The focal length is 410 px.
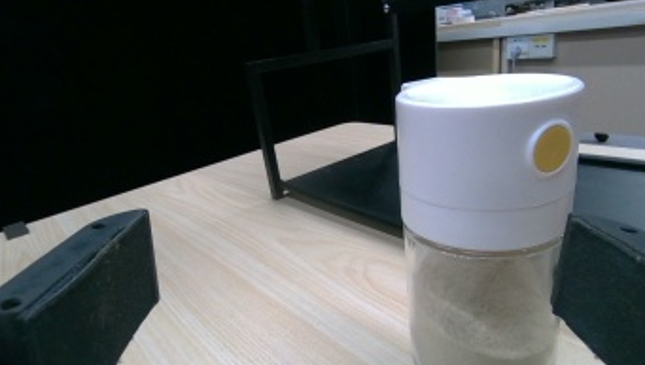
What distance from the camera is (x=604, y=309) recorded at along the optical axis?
0.079m

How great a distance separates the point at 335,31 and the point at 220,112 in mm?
470

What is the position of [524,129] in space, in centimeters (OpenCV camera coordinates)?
(5.9, -1.6, 12.2)

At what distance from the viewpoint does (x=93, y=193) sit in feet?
3.963

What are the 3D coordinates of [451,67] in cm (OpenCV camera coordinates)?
(56.9, -51.1, 185.0)

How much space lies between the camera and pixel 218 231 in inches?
13.97

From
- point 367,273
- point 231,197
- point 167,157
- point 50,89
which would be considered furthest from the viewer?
point 167,157

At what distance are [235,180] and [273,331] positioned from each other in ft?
0.963

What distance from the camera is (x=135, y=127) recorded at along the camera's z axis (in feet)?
4.064

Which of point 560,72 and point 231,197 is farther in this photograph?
point 560,72

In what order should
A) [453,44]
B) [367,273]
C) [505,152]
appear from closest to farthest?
[505,152] < [367,273] < [453,44]

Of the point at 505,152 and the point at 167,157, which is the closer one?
the point at 505,152

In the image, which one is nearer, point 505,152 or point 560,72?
point 505,152

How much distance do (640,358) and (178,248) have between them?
1.021 ft

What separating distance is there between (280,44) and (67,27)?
67.5 cm

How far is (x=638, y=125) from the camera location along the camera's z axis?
1.401 meters

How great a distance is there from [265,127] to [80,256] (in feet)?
1.108

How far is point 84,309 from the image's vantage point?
2.57 inches

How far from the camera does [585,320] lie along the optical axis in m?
0.084

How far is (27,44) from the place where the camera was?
1.040 metres

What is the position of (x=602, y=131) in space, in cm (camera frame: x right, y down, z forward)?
(99.8, -18.2, 148.6)

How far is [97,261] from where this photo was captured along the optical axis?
0.069 meters

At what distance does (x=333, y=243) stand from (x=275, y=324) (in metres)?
0.097
